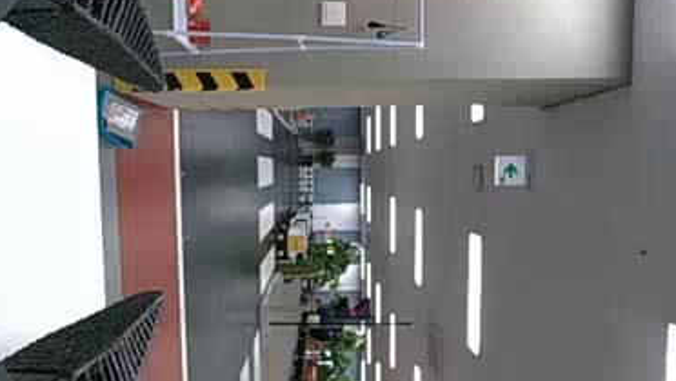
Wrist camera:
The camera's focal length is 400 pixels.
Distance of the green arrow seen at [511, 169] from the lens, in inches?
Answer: 120.1 in
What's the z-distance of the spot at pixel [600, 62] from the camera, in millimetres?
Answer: 2070 mm
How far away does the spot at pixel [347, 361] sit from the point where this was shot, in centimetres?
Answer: 1249.4 cm
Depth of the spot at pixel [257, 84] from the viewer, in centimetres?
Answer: 205.8 cm
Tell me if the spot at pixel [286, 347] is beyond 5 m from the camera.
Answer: yes
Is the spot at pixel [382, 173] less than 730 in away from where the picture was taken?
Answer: yes
